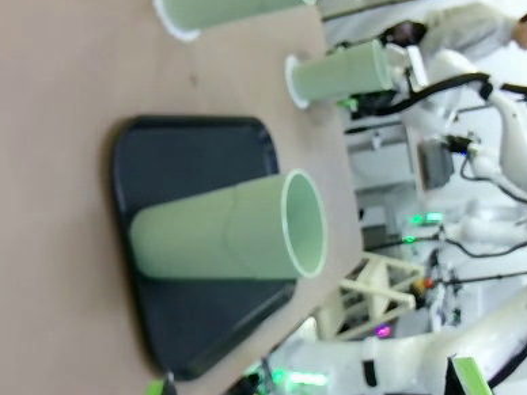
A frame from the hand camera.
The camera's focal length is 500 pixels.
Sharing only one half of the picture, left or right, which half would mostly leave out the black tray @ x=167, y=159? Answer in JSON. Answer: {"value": "right"}
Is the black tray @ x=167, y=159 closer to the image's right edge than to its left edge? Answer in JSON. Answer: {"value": "no"}
